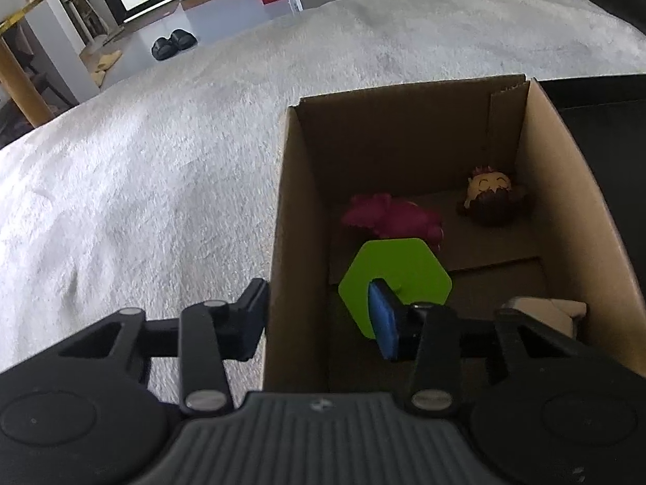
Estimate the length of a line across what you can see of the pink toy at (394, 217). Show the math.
True span ≈ 5.6 cm
Opposite edges: (345, 210), (441, 225)
Apparent span = √((441 - 345)² + (225 - 210)²) = 97 px
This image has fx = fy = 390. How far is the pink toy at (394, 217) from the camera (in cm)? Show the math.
Distance = focal length × true span / apparent span = 390 × 5.6 / 97 = 22.5 cm
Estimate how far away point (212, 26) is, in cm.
189.0
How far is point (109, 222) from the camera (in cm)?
34.7
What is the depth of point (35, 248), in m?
0.363
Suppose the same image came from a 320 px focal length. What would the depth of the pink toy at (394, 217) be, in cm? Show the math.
Distance = focal length × true span / apparent span = 320 × 5.6 / 97 = 18.5 cm
